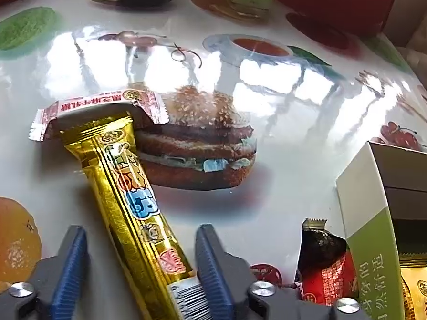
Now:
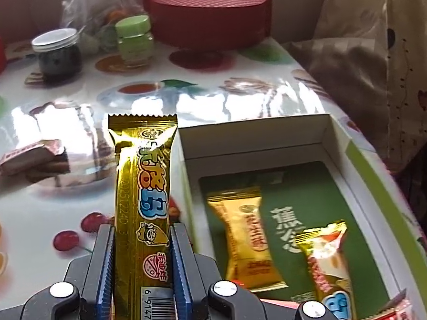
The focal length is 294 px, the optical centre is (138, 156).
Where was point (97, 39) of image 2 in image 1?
out of view
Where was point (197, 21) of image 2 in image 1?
out of view
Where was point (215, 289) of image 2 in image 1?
on the gripper
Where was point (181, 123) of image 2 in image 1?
[327, 118]
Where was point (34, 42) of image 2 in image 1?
out of view
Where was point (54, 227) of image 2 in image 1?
hidden
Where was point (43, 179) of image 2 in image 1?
hidden
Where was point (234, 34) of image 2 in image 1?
[359, 17]
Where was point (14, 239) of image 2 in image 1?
hidden
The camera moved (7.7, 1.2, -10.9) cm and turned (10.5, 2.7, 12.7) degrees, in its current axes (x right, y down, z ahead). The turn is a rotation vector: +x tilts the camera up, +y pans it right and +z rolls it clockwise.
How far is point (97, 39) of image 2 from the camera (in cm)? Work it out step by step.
Match in image 1: out of view, so can't triangulate
Estimated depth ≈ 45.5 cm
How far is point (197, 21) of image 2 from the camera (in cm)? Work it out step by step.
Match in image 1: out of view, so can't triangulate
Estimated depth ≈ 40.9 cm
